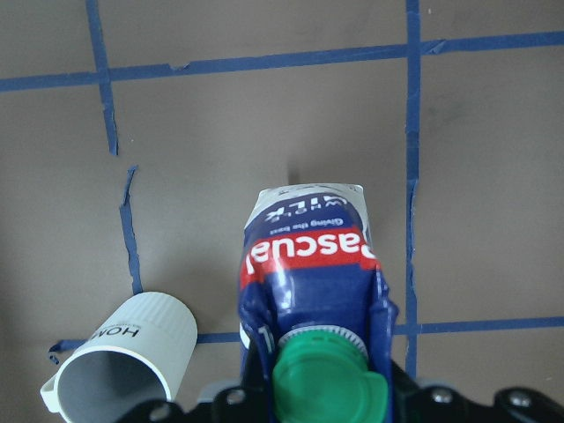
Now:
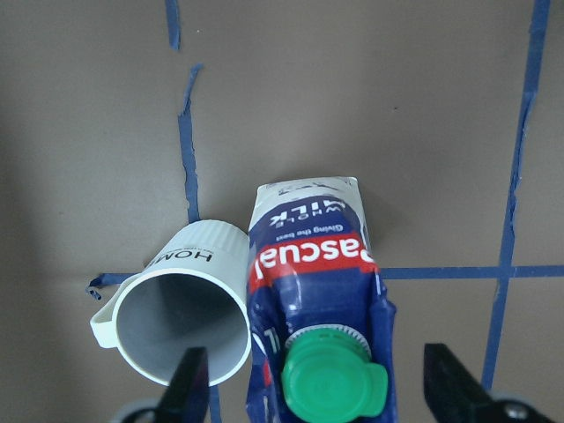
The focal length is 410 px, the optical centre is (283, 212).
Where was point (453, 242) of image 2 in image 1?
hidden
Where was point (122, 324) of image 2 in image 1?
[63, 394]
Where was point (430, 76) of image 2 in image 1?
[327, 169]
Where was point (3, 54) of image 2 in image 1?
out of view
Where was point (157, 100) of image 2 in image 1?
[101, 195]
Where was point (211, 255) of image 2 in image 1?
[138, 330]
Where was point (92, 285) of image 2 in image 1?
[52, 350]
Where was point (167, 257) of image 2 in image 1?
[101, 334]
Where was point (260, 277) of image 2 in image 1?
moved
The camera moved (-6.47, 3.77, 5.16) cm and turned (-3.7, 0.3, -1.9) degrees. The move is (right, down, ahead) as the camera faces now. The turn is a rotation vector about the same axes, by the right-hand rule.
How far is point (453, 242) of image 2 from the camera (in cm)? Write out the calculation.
Match in image 1: hidden, so can't triangulate
Depth ~ 31.4 cm
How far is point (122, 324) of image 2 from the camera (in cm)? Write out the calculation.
Match in image 1: (63, 394)
Lens distortion: small
Without the rotation = (63, 394) rotated by (3.7, -0.3, 1.9) degrees = (61, 356)
Shift in x = 61 - 122 = -61 px
Pixels from centre = 61 - 283 = -222 px
Depth = (focal length * move right - pixels from centre * move ahead) / shift = (410 * (-6.47) - (-222) * 5.16) / (-61) = (-2652.7 - (-1145.52)) / (-61) = -1507.18 / (-61) = 24.7 cm
